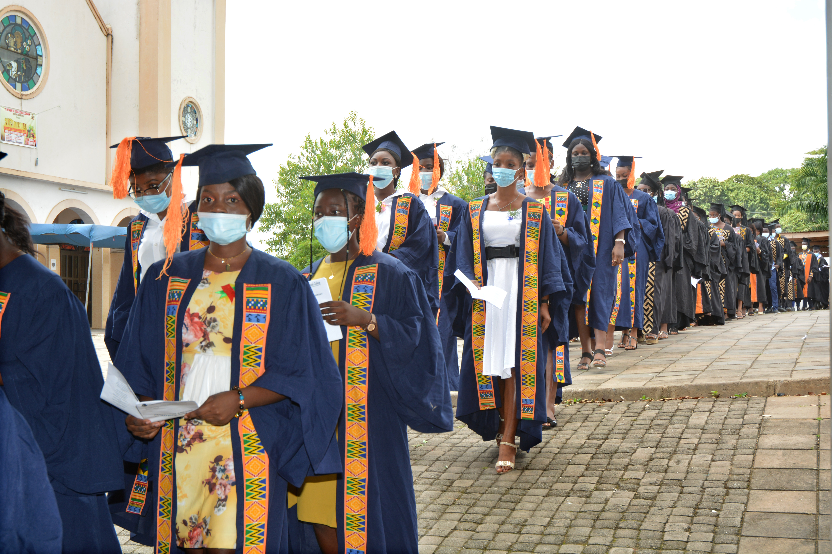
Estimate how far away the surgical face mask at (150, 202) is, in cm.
420.0
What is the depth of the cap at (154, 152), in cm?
464.0
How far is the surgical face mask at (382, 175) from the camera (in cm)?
650.0
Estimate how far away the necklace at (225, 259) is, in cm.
350.0
